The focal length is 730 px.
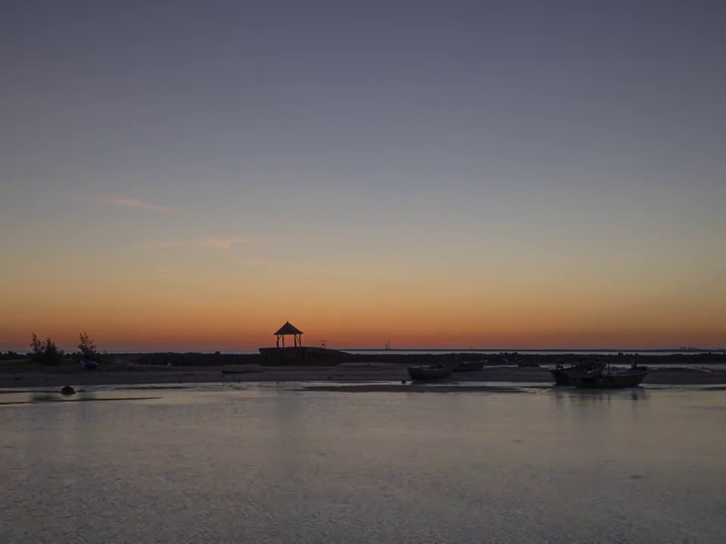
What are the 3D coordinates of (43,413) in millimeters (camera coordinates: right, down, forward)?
(-10974, 4875, 24845)

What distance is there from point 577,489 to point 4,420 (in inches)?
709

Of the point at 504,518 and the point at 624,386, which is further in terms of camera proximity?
the point at 624,386

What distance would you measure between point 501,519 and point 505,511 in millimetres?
438

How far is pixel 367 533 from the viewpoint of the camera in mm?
9720

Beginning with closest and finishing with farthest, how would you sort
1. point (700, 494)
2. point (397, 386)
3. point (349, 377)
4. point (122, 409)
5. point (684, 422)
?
point (700, 494) → point (684, 422) → point (122, 409) → point (397, 386) → point (349, 377)

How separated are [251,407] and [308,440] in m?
9.45

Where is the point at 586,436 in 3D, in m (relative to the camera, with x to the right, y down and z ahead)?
(5.77, 4.26, 18.92)

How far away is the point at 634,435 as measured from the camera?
18971 millimetres

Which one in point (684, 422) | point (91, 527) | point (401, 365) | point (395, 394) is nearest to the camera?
point (91, 527)

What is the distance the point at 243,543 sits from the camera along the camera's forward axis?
366 inches

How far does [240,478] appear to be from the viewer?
1347 cm

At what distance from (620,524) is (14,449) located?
13.4 m

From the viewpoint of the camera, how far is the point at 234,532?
9.86m

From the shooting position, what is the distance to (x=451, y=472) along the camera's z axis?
1394 centimetres

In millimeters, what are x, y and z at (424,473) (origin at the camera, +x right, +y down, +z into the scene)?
(1169, 3833, 13863)

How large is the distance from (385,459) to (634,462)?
508 centimetres

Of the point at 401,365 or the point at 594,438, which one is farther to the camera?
the point at 401,365

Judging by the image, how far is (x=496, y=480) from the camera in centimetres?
1316

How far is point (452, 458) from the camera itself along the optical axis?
15.5m

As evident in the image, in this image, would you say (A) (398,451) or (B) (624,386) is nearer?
(A) (398,451)

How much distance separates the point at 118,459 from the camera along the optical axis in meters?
15.6

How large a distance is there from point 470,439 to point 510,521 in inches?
312
